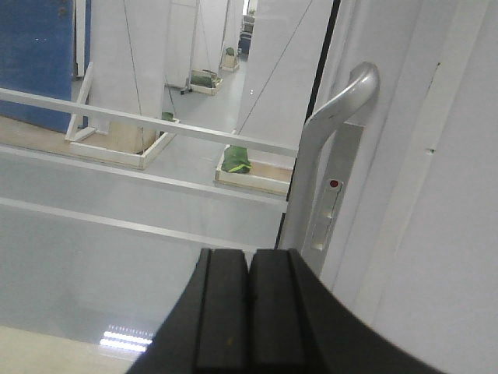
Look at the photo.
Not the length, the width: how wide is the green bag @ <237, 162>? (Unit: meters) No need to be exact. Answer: 0.03 m
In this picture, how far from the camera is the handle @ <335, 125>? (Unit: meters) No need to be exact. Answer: 0.35 m
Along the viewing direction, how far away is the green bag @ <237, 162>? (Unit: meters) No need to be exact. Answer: 0.43 m
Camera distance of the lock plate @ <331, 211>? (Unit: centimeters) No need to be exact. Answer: 43 cm
